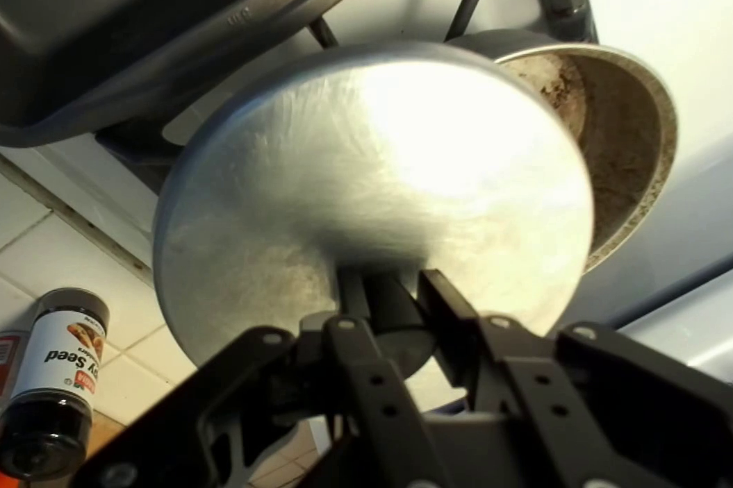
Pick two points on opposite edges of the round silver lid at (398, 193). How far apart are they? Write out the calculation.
True size ≈ 13.5 cm
Edge pixels: (156, 217), (588, 176)
Size in the image = √((588 - 156)² + (217 - 176)²) = 434 px
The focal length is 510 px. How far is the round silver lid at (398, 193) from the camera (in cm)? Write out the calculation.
Distance = focal length · true size / size in the image = 510 · 13.5 / 434 = 15.9 cm
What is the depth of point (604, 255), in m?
0.295
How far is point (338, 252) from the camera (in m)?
0.163
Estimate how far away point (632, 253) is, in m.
0.425
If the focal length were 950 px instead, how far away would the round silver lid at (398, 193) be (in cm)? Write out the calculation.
Distance = focal length · true size / size in the image = 950 · 13.5 / 434 = 29.6 cm
